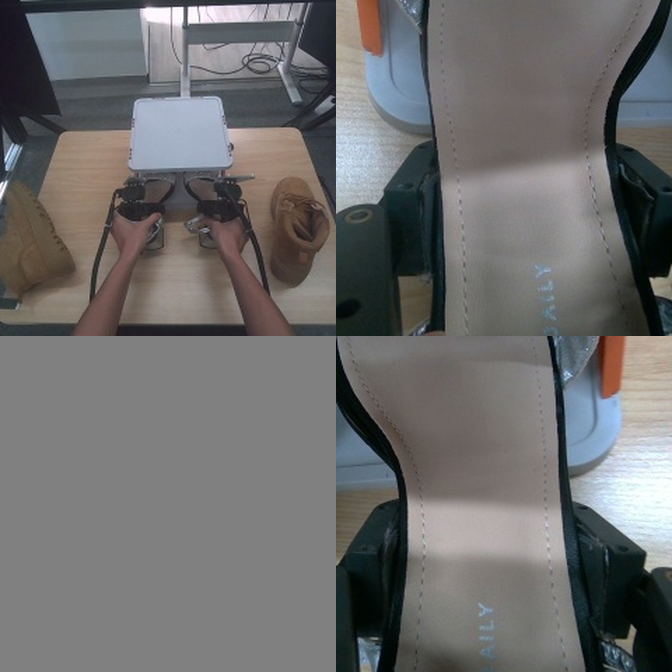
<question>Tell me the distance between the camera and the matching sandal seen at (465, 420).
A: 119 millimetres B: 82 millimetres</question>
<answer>B</answer>
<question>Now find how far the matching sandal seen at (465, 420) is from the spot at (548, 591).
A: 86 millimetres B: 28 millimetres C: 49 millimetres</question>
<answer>C</answer>
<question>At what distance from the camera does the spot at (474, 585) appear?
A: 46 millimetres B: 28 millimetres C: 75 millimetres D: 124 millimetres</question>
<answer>C</answer>
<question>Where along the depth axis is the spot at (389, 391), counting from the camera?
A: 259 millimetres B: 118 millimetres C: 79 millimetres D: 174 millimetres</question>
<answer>C</answer>
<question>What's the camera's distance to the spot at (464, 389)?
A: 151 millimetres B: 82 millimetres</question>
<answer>B</answer>
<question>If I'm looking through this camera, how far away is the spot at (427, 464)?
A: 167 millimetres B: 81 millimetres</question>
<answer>B</answer>
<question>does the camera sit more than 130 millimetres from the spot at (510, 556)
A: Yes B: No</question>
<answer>B</answer>
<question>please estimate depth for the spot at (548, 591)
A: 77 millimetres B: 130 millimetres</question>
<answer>A</answer>
